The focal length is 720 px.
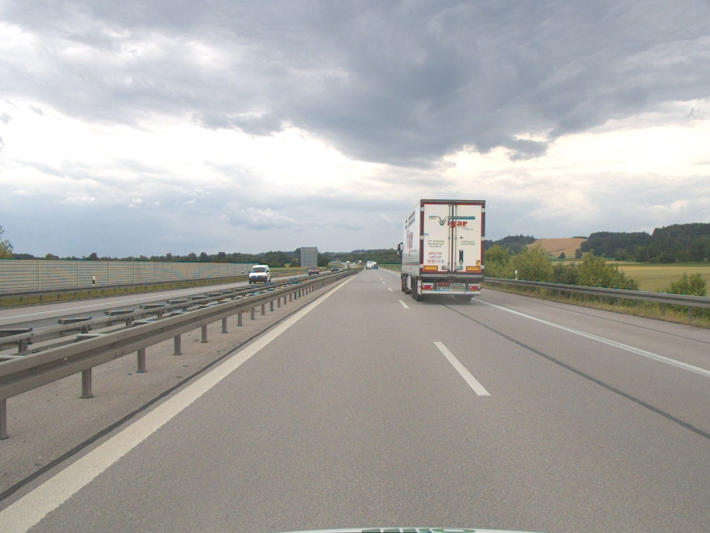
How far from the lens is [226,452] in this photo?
19.3 feet

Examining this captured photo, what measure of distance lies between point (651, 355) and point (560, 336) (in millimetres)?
3262

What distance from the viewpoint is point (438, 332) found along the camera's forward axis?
636 inches

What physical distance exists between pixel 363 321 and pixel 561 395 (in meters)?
10.9

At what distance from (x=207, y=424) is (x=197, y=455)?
1151 mm

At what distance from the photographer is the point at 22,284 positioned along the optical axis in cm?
3922

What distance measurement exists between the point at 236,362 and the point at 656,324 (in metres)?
12.2

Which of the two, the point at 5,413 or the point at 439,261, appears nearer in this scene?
the point at 5,413

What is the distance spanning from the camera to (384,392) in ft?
28.2

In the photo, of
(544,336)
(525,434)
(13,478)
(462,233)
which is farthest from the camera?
(462,233)

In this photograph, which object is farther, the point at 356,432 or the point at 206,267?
the point at 206,267

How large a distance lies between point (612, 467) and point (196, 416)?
13.3ft

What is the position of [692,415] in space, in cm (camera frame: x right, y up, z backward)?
(347, -147, -728)

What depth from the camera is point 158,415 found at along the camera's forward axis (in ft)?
23.8

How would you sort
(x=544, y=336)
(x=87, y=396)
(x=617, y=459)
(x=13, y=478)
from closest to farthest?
(x=13, y=478), (x=617, y=459), (x=87, y=396), (x=544, y=336)

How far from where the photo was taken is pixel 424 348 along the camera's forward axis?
13183 mm

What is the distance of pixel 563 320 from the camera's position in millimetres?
19850

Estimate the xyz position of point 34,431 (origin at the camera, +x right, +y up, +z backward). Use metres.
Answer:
(-2.95, -1.45, -6.74)

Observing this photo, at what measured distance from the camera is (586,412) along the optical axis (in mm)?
7378

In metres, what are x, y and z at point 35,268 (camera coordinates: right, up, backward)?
(-17.79, -0.14, -40.61)

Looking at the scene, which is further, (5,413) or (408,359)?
(408,359)

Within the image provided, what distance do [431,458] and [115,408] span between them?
3.67m

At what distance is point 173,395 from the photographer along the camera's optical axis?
8261 mm
